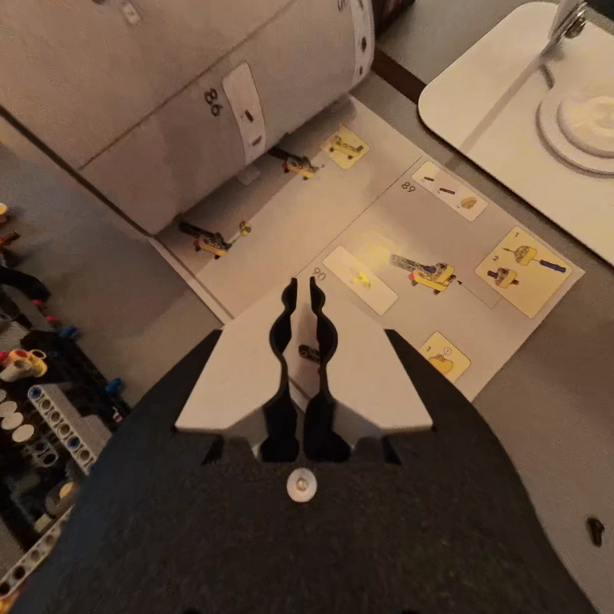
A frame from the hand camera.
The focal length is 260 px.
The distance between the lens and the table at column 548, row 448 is 15 centimetres.
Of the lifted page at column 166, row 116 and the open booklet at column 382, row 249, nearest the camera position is the lifted page.
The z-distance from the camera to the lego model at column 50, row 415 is 12 centimetres.
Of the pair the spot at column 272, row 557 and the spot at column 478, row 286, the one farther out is the spot at column 478, row 286.
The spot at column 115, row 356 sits 17 centimetres from the camera.
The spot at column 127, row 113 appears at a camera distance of 12 centimetres.
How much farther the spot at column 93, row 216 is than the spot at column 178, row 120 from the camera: 6 centimetres.
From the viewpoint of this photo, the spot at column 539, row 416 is 15 centimetres away.
